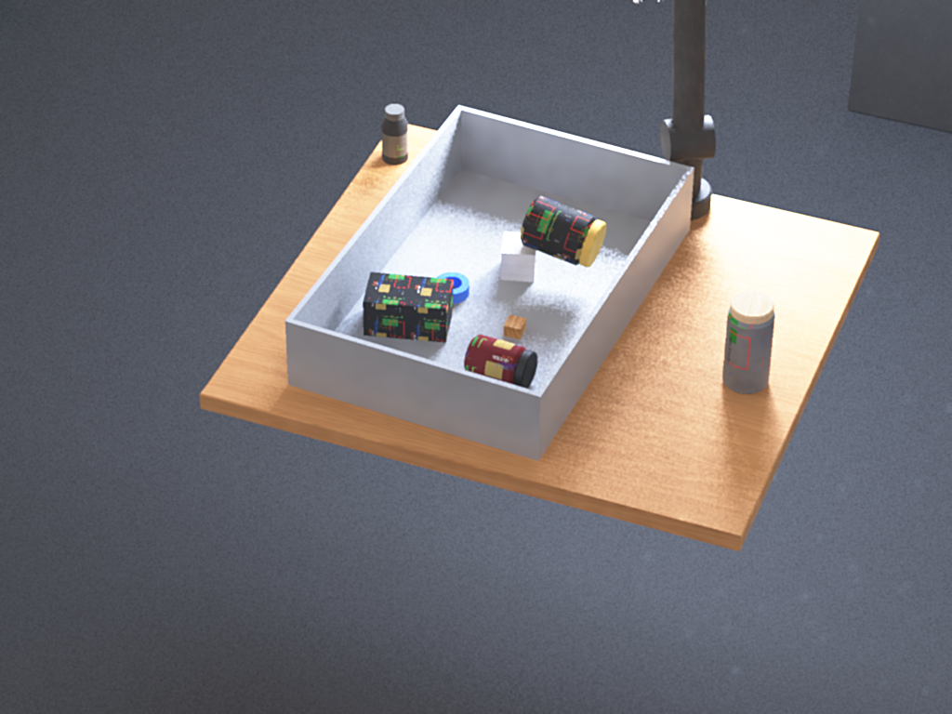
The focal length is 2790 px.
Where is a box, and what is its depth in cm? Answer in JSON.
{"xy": [407, 307], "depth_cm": 412.6}
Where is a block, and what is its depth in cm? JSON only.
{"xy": [514, 326], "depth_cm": 416.0}
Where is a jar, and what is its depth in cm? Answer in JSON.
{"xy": [501, 361], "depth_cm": 404.4}
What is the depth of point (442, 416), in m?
3.992
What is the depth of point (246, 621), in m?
4.739
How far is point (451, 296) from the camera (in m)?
4.171
